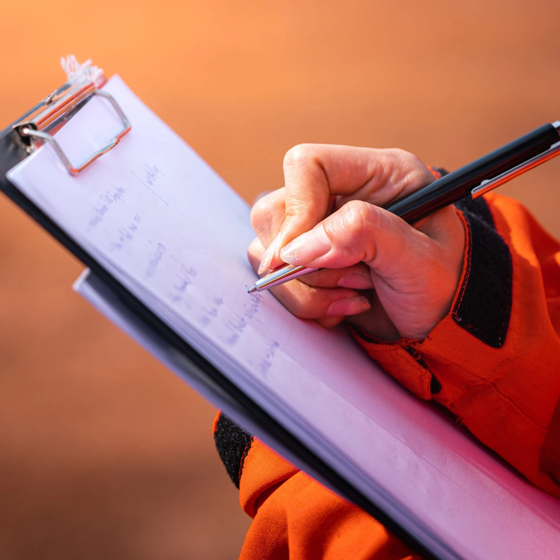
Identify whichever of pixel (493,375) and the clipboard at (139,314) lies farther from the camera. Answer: pixel (493,375)
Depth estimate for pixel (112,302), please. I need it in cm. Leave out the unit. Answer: 30
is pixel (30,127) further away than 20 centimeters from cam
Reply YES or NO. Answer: YES
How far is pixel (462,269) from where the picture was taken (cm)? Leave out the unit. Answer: 38
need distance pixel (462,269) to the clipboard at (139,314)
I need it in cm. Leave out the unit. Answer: 15
